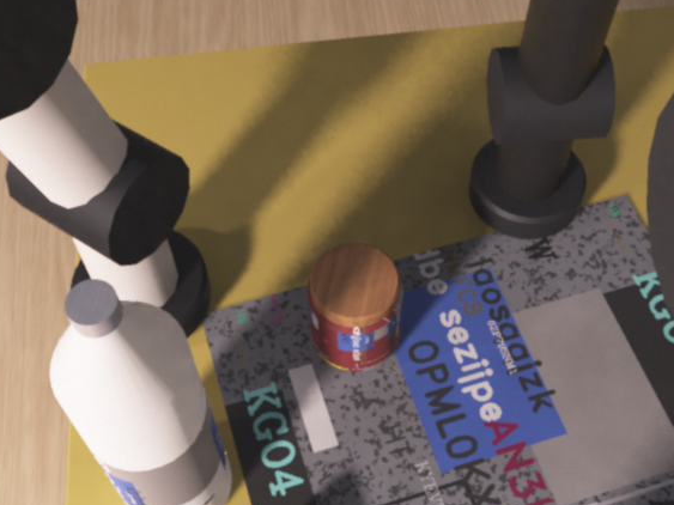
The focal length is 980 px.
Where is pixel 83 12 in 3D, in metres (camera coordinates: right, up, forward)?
(-0.614, 0.580, 2.352)

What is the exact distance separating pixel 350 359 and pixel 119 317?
31.5cm

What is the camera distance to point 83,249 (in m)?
0.780

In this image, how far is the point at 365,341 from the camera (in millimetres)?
810

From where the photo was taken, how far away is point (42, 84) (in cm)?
55.8

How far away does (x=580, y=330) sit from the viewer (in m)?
0.880

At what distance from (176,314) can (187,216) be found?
13.4cm

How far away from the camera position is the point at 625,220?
94.0 cm

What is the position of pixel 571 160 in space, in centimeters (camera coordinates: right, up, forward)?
(22.4, 8.7, 93.5)

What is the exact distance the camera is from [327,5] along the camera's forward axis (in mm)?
2344

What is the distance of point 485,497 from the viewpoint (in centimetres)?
80.3

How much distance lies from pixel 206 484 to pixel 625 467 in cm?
34.4

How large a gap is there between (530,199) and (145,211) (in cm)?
37.1

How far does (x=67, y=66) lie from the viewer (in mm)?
611

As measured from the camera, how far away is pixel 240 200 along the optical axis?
3.168 feet

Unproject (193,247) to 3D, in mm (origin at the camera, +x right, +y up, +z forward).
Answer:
(-131, 5, 895)
